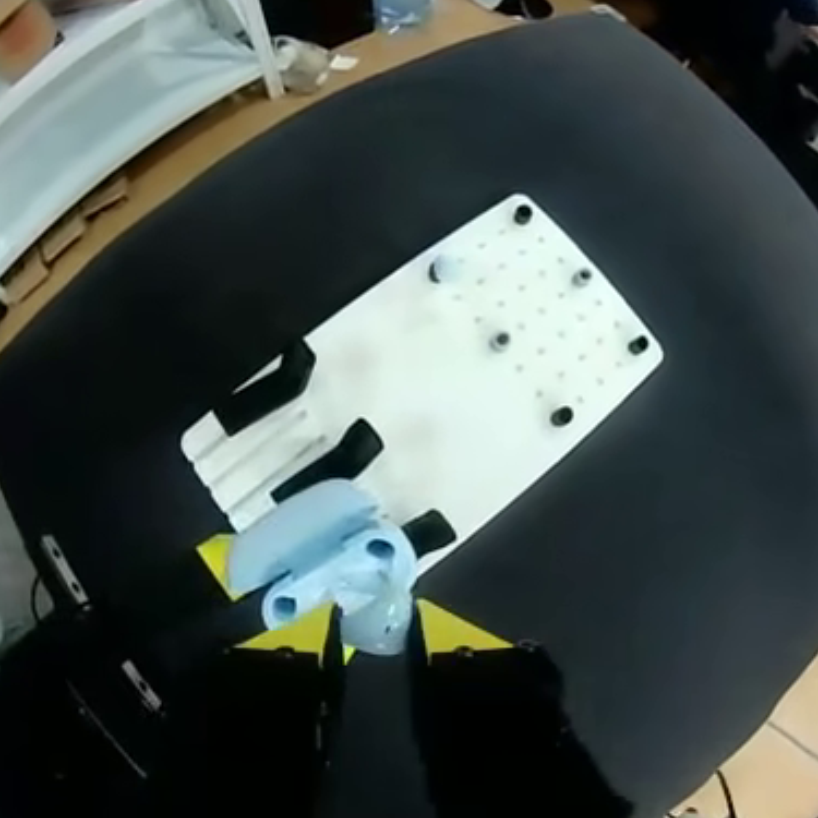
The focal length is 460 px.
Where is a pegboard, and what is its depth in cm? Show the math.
Location: (496, 347)
Edges: (346, 305), (503, 507)
Apparent size = sqrt((503 - 346)^2 + (507 - 305)^2) = 256 px
Actual size: about 15.9 cm
Depth = focal length * actual size / apparent size = 460 * 15.9 / 256 = 28.6 cm
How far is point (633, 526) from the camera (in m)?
0.271
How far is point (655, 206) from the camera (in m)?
0.301
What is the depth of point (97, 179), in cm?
100.5
